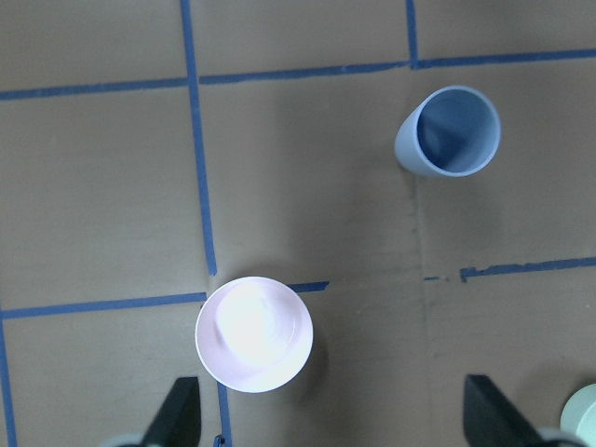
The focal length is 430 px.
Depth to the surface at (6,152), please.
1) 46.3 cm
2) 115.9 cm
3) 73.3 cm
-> 1
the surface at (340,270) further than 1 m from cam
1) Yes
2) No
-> 2
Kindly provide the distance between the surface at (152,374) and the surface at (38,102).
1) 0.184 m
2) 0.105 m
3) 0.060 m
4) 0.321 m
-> 4
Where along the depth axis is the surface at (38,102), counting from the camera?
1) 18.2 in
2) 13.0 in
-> 1
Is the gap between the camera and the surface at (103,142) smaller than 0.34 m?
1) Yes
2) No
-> 2
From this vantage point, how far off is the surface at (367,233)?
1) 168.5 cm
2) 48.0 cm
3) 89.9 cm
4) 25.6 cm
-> 2
